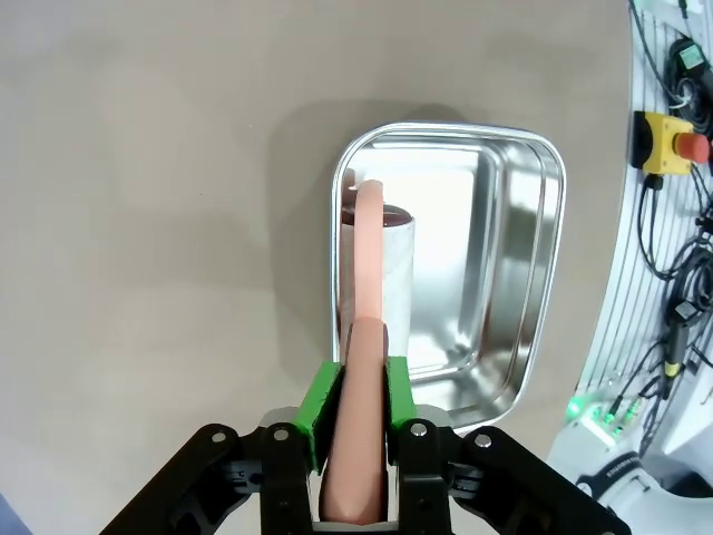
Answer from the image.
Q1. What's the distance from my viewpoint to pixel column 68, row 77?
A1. I'd estimate 16.4 cm.

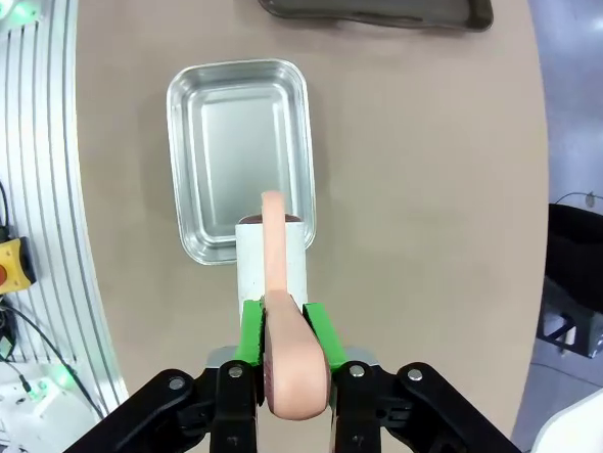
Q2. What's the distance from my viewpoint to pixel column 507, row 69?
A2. I'd estimate 40.1 cm.

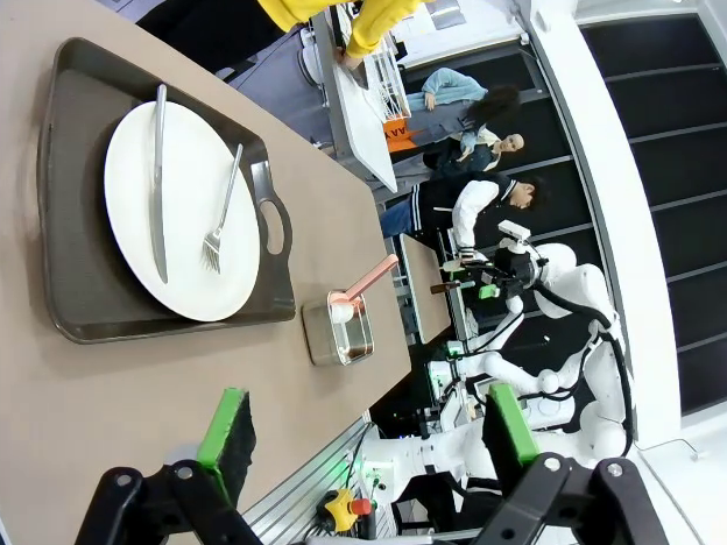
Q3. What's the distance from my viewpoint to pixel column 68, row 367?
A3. I'd estimate 27.0 cm.

